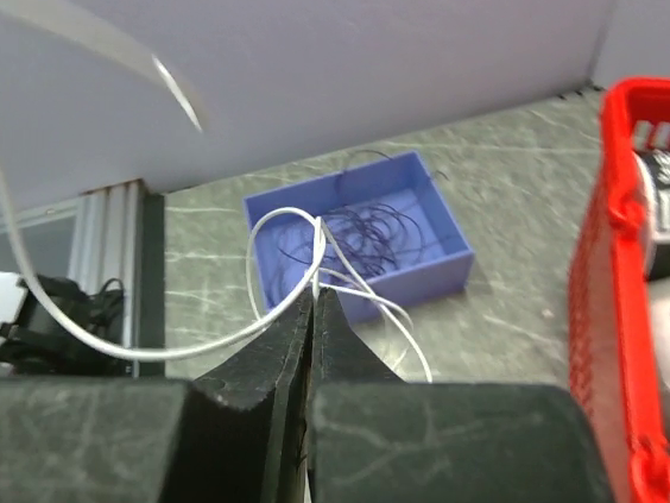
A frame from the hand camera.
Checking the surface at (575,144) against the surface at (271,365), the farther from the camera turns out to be the surface at (575,144).
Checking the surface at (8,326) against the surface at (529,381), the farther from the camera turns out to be the surface at (529,381).
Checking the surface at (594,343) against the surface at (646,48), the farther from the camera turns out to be the surface at (646,48).
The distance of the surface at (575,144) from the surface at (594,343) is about 39.2 centimeters.
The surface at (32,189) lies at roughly 67.5 centimeters from the camera.
